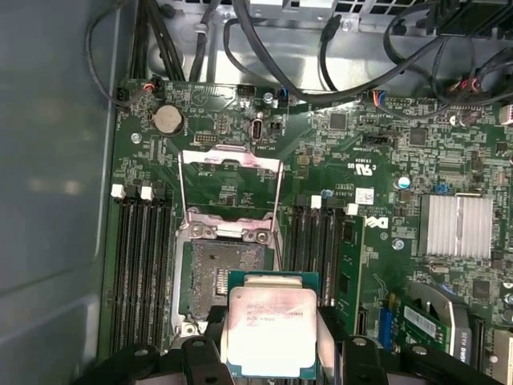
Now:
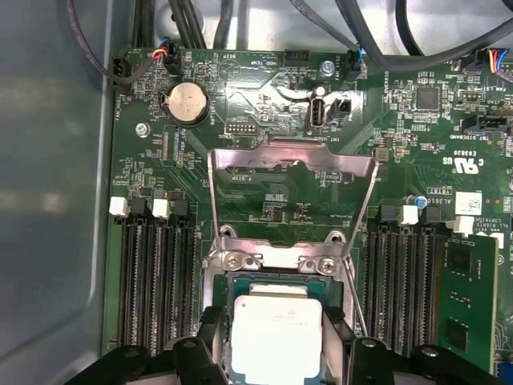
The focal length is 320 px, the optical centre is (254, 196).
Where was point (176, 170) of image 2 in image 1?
[159, 167]
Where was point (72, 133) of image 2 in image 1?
[87, 140]
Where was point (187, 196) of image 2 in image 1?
[166, 185]
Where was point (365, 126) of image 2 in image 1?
[293, 139]
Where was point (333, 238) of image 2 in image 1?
[269, 218]
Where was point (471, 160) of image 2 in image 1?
[367, 165]
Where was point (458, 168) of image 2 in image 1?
[358, 171]
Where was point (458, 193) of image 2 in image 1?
[357, 189]
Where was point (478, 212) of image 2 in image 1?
[371, 203]
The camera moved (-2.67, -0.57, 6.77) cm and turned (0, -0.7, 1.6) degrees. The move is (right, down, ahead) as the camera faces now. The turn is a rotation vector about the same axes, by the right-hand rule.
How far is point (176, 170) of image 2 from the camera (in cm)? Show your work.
Match in image 1: (159, 167)
Lens distortion: small
Corrected for the turn = (159, 167) rotated by (0, 0.7, -1.6) degrees = (162, 170)
Parallax in x = 162 - 176 = -14 px
Pixels from centre = 162 - 254 = -92 px
Depth = (focal length · move right - pixels from centre · move ahead) / parallax = (320 · (-2.67) - (-92) · 6.77) / (-14) = (-854.4 - (-622.84)) / (-14) = -231.56 / (-14) = 16.5 cm
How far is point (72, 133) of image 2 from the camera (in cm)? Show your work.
Match in image 1: (87, 140)
Lens distortion: small
Corrected for the turn = (87, 140) rotated by (0, 0.7, -1.6) degrees = (90, 145)
Parallax in x = 90 - 72 = 18 px
Pixels from centre = 90 - 254 = -164 px
Depth = (focal length · move right - pixels from centre · move ahead) / parallax = (320 · (-2.67) - (-164) · 6.77) / 18 = (-854.4 - (-1110.28)) / 18 = 255.88 / 18 = 14.2 cm
